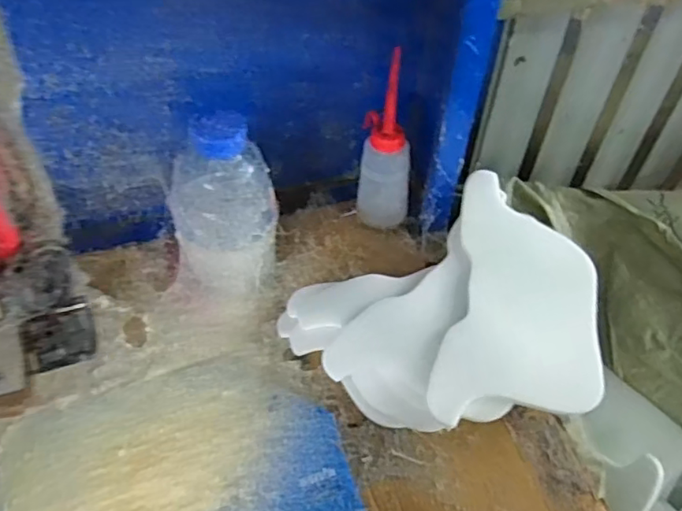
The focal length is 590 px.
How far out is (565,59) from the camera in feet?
2.18

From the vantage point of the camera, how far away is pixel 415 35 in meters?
0.55

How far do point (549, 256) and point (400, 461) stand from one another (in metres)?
0.23

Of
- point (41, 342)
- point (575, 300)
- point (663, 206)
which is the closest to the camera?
point (41, 342)

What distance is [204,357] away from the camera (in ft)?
1.69

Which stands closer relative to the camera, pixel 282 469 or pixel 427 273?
pixel 282 469

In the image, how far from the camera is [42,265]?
213 mm

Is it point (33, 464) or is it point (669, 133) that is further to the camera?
point (669, 133)

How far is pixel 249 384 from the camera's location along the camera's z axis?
0.50 metres

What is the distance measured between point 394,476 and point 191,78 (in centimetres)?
37.4

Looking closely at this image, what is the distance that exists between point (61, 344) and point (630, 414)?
0.69 meters

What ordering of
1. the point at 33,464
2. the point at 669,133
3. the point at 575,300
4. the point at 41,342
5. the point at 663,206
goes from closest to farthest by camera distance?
the point at 41,342
the point at 33,464
the point at 575,300
the point at 663,206
the point at 669,133

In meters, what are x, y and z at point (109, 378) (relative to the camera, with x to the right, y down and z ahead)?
(-0.194, 0.103, 0.505)

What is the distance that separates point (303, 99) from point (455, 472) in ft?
1.19

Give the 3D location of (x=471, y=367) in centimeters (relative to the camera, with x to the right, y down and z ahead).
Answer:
(10.2, 8.7, 45.6)

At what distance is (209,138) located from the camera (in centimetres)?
43.1

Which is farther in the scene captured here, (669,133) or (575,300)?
(669,133)

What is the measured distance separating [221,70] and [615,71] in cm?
51.2

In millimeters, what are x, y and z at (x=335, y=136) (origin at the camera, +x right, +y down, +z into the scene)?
(-5, -125, 611)

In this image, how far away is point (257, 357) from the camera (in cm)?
51.6

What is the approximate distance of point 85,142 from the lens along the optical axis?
1.764ft

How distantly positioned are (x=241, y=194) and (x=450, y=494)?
0.922 feet

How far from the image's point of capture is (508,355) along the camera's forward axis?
46.8 cm
